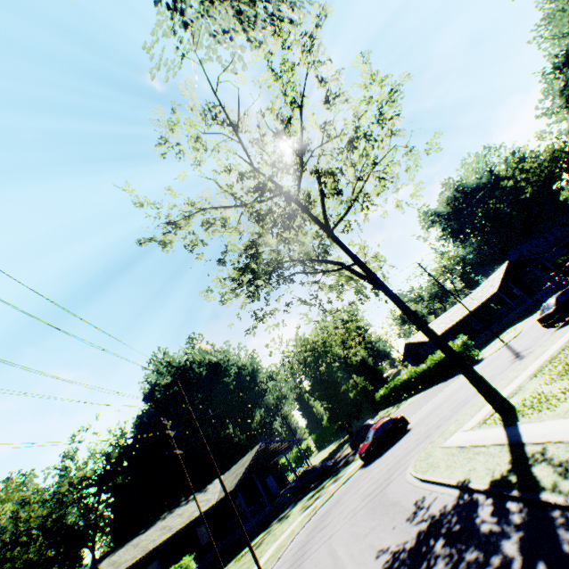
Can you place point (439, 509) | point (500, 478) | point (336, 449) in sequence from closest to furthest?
point (500, 478)
point (439, 509)
point (336, 449)

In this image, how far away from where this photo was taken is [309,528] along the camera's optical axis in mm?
17048

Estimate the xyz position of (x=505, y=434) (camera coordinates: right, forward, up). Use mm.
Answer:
(7927, 10269, -5390)

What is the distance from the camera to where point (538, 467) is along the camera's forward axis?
7.31 meters

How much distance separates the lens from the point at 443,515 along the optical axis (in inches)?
337

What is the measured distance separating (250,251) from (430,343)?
1394 inches

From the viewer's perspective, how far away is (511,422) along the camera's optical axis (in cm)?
1114

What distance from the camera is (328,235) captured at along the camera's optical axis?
598 inches

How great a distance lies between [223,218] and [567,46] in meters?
27.7

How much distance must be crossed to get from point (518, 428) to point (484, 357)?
22.5 metres

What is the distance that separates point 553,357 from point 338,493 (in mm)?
15600

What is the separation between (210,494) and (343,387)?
108 feet

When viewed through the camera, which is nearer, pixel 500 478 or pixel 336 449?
pixel 500 478

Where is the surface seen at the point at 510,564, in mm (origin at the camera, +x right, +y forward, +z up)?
(4322, 5470, -5361)

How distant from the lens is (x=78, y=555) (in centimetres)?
5290

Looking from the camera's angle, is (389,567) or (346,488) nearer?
(389,567)

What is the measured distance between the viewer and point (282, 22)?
1248 centimetres

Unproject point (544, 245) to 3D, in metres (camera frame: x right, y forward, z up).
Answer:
(57.21, 62.87, 8.61)

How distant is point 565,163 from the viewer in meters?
53.1

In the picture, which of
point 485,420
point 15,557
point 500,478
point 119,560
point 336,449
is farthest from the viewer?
point 336,449

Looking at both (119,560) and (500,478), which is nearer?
(500,478)

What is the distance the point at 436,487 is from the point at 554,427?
4.52 meters

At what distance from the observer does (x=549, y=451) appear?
7584mm
